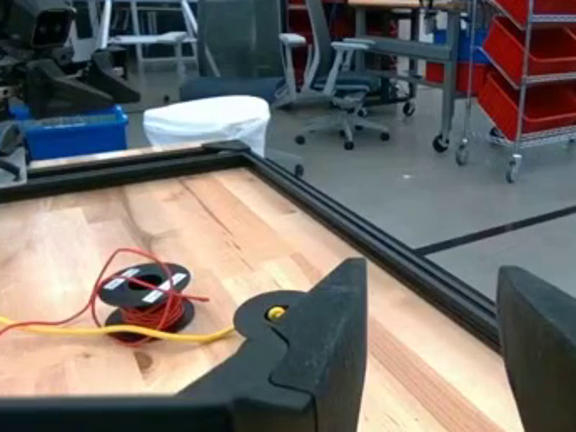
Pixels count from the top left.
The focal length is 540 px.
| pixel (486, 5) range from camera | 10 feet |
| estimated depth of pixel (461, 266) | 7 feet |
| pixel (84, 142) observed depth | 7 feet |
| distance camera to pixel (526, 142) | 10 feet |
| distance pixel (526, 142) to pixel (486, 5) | 3 feet |
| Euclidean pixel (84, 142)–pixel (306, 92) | 6 feet |
